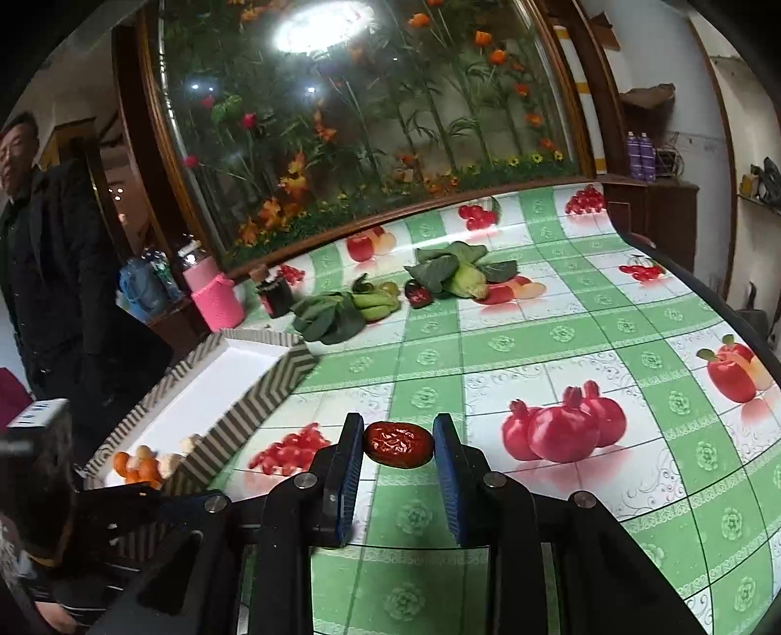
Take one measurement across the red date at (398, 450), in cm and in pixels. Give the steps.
Real size ≈ 1.8 cm
Opposite edges: (397, 468), (400, 422)
Size in the image = sqrt((400 - 397)^2 + (468 - 422)^2) = 46 px
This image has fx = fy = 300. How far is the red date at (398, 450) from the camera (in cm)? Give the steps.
Depth = focal length * real size / size in the image = 300 * 1.8 / 46 = 11.7 cm
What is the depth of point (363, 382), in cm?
27.3
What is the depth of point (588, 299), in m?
0.27
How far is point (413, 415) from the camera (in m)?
0.22
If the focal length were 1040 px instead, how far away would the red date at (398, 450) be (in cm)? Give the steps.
Depth = focal length * real size / size in the image = 1040 * 1.8 / 46 = 40.7 cm
